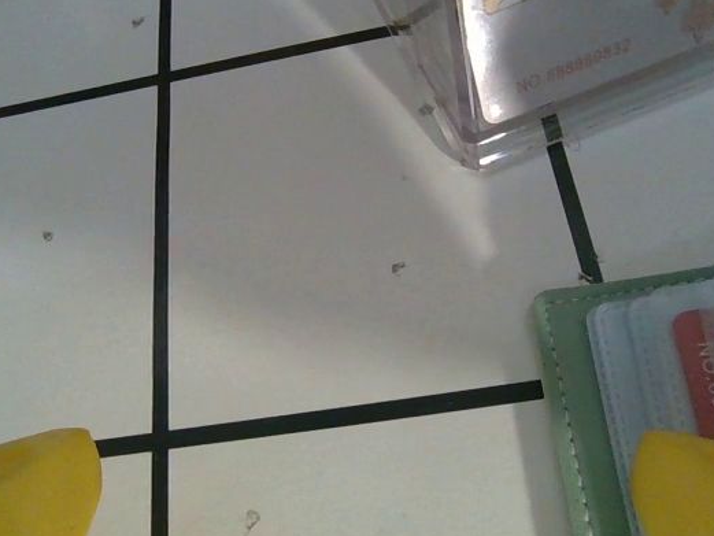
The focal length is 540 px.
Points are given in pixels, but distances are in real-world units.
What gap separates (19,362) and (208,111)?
0.263 feet

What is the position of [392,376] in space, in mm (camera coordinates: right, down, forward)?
(8, 23, 118)

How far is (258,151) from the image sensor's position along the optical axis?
0.465ft

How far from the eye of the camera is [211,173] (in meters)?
0.142

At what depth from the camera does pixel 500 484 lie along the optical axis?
0.353 ft

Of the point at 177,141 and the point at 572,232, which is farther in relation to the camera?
the point at 177,141

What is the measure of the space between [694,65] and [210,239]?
0.123m

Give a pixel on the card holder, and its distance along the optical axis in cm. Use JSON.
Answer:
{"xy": [576, 439], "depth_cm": 10.6}

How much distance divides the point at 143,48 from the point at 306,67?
5.2cm

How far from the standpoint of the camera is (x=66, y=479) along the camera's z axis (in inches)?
3.35

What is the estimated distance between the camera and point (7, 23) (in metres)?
0.173

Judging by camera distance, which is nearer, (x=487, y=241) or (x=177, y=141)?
(x=487, y=241)

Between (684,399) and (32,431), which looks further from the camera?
(32,431)

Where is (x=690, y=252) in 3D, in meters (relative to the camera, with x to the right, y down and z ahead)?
(0.072, -0.003, 0.116)

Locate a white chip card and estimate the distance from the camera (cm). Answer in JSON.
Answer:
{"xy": [580, 25], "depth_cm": 11.3}

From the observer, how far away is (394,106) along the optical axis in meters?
0.140

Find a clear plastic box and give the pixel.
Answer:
[468,80]

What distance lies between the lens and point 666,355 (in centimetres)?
10.4

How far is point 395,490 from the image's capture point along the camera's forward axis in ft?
0.361

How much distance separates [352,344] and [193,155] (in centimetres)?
6.8
